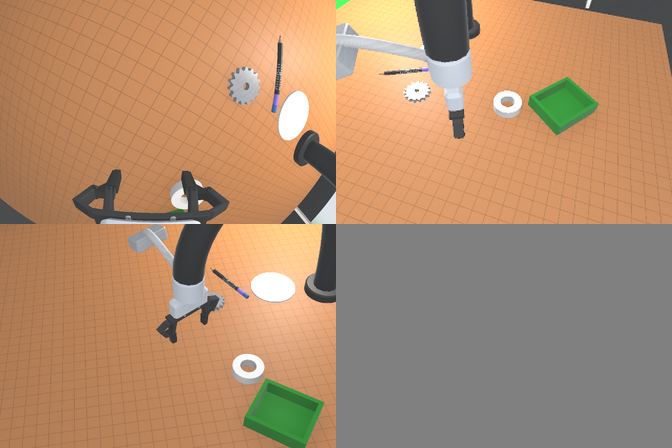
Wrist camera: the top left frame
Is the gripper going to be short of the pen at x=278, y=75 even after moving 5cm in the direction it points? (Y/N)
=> Y
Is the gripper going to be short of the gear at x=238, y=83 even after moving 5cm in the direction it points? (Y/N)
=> Y
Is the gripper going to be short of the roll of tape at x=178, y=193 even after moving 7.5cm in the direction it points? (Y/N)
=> N
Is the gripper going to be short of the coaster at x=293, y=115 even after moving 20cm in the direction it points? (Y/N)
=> N
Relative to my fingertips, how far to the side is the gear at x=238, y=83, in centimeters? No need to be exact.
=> With respect to the gripper tips, the lateral displacement of the gear at x=238, y=83 is 13cm to the right.
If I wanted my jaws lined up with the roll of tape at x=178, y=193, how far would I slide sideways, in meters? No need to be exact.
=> To be in line with the roll of tape at x=178, y=193, the fingertips should slide 0.04m to the right.
